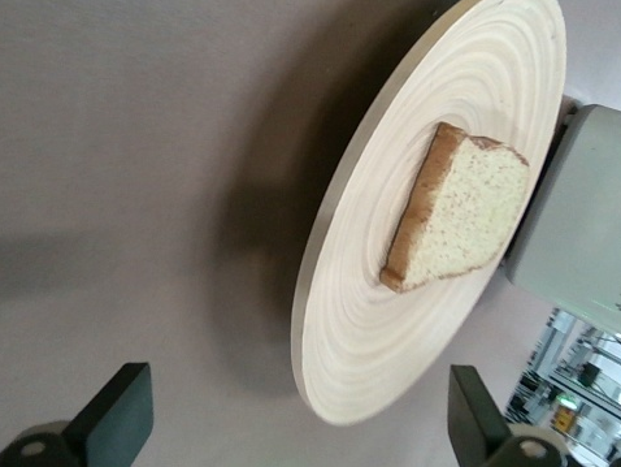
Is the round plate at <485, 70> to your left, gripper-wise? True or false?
false
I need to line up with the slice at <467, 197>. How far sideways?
Measured sideways from the fingers, the position of the slice at <467, 197> is 10.1 centimeters right.
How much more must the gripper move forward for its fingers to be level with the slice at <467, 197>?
In the pointing direction, the distance still to close between the jaws and the slice at <467, 197> is 18.1 centimeters.
